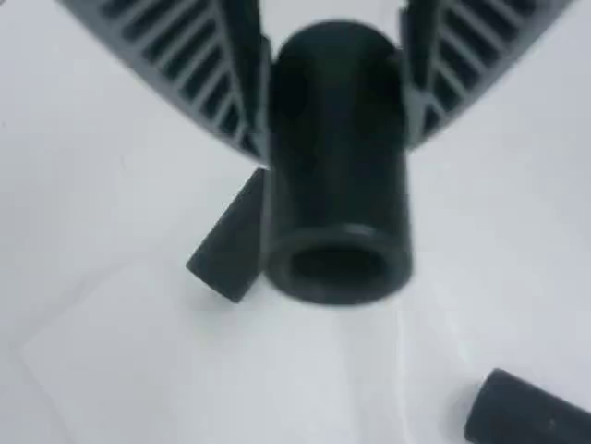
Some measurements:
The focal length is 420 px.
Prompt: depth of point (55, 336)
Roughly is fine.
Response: 9 inches

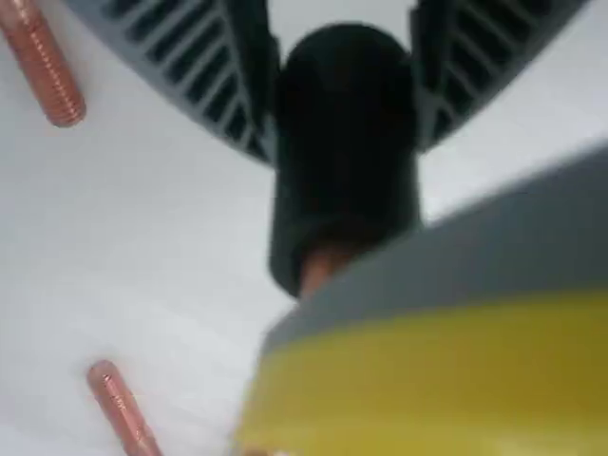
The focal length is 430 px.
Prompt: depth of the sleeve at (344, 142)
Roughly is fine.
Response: 3 inches

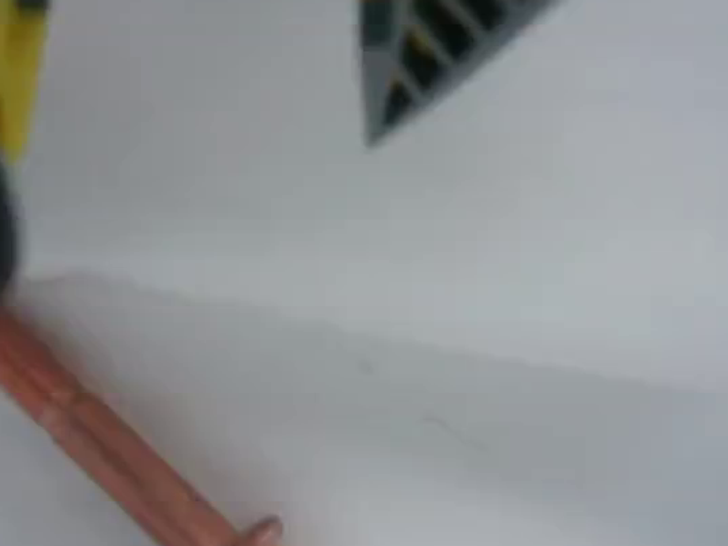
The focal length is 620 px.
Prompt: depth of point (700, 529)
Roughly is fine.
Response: 9 inches

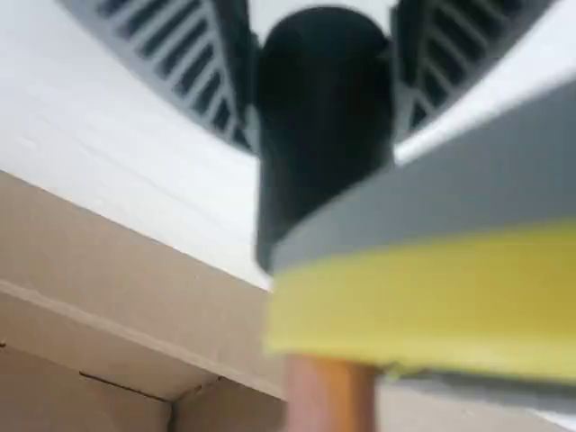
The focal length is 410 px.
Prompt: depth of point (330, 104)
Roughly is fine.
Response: 4 inches

